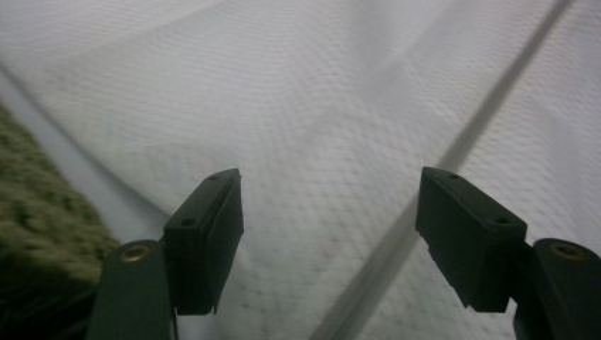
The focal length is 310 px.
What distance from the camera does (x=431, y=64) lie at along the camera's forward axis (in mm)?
211

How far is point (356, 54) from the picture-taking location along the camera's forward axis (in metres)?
0.21

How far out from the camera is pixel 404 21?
0.783ft

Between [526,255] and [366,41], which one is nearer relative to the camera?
[526,255]

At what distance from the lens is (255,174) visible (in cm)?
15.6

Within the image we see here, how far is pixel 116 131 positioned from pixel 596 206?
24.9cm

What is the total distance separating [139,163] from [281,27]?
0.474 feet

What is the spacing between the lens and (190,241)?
67mm

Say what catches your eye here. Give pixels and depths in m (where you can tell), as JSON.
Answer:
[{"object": "zip", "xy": [454, 149], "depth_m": 0.169}, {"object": "mesh", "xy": [312, 142]}]

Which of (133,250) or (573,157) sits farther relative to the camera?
(573,157)

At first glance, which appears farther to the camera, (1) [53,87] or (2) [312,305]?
(1) [53,87]

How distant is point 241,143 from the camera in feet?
0.55

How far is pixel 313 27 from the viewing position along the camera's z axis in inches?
9.03

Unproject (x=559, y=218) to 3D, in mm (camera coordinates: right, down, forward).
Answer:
(122, 23, 143)

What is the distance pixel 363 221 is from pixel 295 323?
0.05m

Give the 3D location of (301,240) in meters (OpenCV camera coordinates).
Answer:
(0.001, 0.031, 0.136)

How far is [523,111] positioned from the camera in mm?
186

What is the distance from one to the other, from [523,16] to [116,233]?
1.071ft
